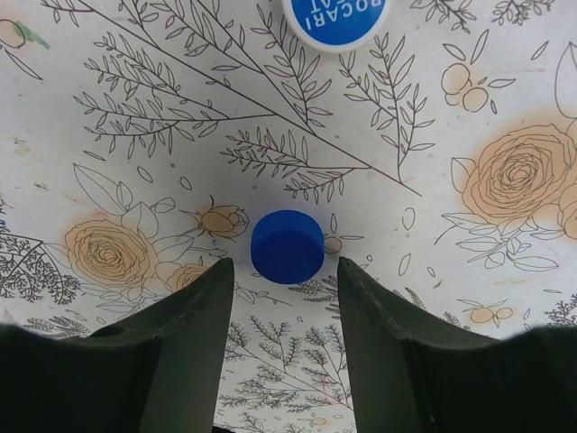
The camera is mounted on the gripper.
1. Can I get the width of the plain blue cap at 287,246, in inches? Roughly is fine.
Probably around 1 inch.
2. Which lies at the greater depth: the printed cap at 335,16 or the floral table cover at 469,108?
The floral table cover, by depth.
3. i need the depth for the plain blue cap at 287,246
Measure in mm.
Close to 133 millimeters.
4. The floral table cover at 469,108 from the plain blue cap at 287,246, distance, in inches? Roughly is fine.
Just about 3 inches.
